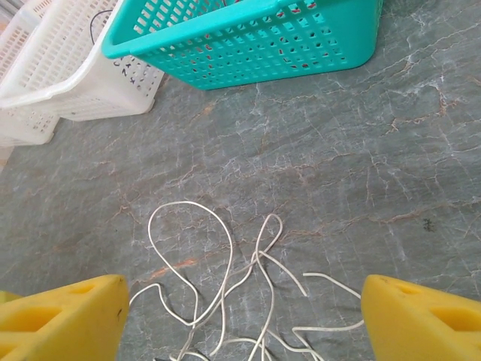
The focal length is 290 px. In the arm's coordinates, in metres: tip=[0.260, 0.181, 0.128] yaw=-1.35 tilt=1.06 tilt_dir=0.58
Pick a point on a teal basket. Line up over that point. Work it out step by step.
Teal basket: at (233, 43)
Going straight down, the gripper lands at: (343, 312)
Error right in the picture ≈ -0.032 m
Error up in the picture ≈ 0.186 m
Picture right, in the arm's axes = (cos(yaw), sin(yaw)) = (cos(-1.35), sin(-1.35)) = (0.219, -0.976)
Picture up, in the arm's axes = (-sin(yaw), cos(yaw)) = (0.976, 0.219)
Move = error right × picture right + error up × picture up = -0.032 × (0.219, -0.976) + 0.186 × (0.976, 0.219) = (0.175, 0.072) m
Goal = tip + move = (0.260, 0.181) + (0.175, 0.072) = (0.435, 0.253) m
Distance to move = √(0.175² + 0.072²) = 0.189 m
Lined up already (within 0.02 m)? 0.189 ≥ 0.02, so no
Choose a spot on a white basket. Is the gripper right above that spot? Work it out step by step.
White basket: at (91, 86)
Going straight down, the gripper lands at: (343, 312)
Error right in the picture ≈ -0.199 m
Error up in the picture ≈ 0.218 m
Picture right, in the arm's axes = (cos(yaw), sin(yaw)) = (cos(-1.35), sin(-1.35)) = (0.219, -0.976)
Picture up, in the arm's axes = (-sin(yaw), cos(yaw)) = (0.976, 0.219)
Move = error right × picture right + error up × picture up = -0.199 × (0.219, -0.976) + 0.218 × (0.976, 0.219) = (0.169, 0.242) m
Goal = tip + move = (0.260, 0.181) + (0.169, 0.242) = (0.429, 0.423) m
Distance to move = √(0.169² + 0.242²) = 0.295 m
Lined up (within 0.02 m)? 0.295 ≥ 0.02, so no
